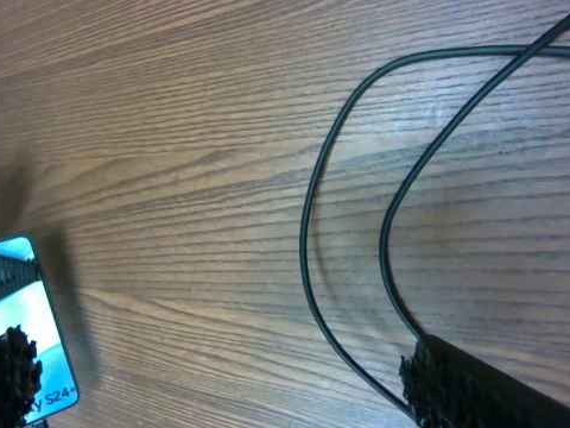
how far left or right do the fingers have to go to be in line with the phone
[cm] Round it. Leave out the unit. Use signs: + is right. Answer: -17
